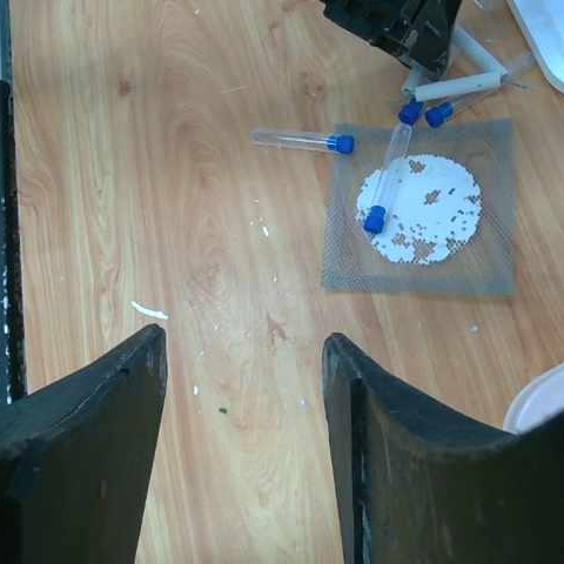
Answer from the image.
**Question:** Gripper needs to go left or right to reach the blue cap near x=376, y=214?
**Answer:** right

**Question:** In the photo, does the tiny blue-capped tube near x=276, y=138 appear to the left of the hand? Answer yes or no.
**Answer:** no

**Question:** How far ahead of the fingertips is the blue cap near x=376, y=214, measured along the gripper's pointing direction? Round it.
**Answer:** 17cm

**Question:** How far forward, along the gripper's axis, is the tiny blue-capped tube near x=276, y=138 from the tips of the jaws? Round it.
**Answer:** 25cm

